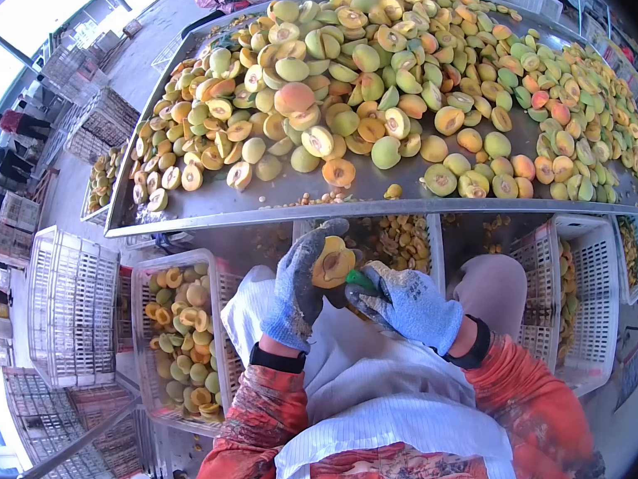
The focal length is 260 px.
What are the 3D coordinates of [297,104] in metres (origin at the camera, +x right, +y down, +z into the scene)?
(-0.038, -0.261, 0.445)

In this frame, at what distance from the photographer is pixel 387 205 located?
41.7cm

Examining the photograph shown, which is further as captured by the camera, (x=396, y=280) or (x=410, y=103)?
(x=410, y=103)

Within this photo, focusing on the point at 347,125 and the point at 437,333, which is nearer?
the point at 437,333

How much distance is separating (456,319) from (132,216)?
32.37 inches

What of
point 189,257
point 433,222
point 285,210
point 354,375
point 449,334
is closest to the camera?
point 449,334

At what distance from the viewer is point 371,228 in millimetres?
708

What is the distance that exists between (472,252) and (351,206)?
0.627m

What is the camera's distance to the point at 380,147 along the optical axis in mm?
450

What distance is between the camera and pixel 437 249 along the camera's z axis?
1.803 feet

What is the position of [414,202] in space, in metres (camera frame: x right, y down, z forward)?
(0.162, -0.062, 0.407)

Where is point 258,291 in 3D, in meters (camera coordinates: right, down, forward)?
(-0.108, 0.094, 0.442)

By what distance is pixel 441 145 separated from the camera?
447 mm

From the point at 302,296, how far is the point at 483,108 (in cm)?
56.5

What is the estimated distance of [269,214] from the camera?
450 mm

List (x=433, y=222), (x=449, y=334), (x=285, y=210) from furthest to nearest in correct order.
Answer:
1. (x=433, y=222)
2. (x=285, y=210)
3. (x=449, y=334)

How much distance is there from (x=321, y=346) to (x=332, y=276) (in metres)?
0.215

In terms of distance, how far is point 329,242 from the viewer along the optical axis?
296 millimetres

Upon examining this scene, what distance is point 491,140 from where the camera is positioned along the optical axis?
0.422m

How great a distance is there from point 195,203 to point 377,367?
1.753 feet

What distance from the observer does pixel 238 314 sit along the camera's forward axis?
0.424 metres

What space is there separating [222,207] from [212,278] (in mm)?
196

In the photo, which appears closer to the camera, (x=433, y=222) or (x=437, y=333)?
(x=437, y=333)
